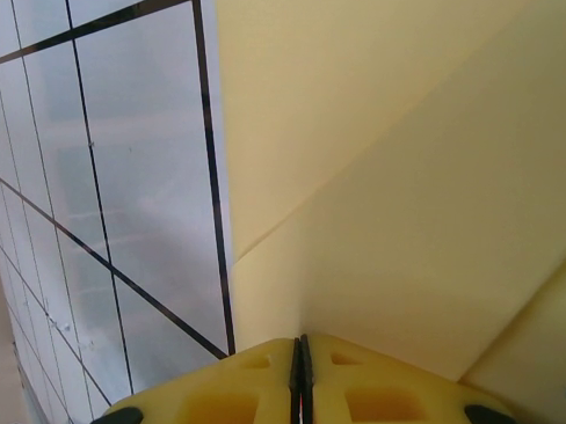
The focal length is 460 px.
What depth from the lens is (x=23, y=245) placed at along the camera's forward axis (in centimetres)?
40.3

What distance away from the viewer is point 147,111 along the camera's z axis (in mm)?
139

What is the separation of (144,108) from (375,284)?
3.76 inches

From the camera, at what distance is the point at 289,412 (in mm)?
64

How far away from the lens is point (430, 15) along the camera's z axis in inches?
2.39

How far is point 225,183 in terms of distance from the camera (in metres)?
0.113

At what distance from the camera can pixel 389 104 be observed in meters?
0.069

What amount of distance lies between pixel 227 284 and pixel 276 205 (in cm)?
3.6

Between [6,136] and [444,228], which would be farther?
[6,136]

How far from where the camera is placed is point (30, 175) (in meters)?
0.311

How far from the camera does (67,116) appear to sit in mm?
209

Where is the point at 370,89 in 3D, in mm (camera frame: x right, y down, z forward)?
(14, -19, 71)

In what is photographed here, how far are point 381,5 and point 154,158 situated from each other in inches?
3.74

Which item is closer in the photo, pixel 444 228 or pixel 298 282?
pixel 444 228

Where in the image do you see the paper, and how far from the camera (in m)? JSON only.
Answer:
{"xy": [444, 198], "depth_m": 0.066}

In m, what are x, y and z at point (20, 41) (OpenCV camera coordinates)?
(-0.145, -0.095, 0.250)

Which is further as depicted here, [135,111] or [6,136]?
[6,136]

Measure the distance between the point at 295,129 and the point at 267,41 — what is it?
0.018 metres
